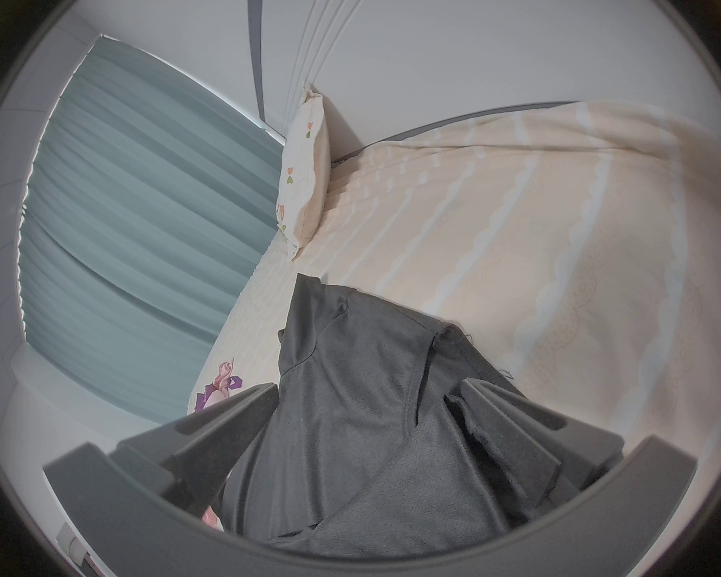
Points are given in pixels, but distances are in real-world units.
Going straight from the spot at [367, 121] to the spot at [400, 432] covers fifty-six centimetres.
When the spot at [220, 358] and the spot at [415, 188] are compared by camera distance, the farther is the spot at [220, 358].
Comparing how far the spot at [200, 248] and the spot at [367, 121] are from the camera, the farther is the spot at [200, 248].
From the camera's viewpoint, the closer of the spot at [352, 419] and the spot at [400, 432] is the spot at [400, 432].
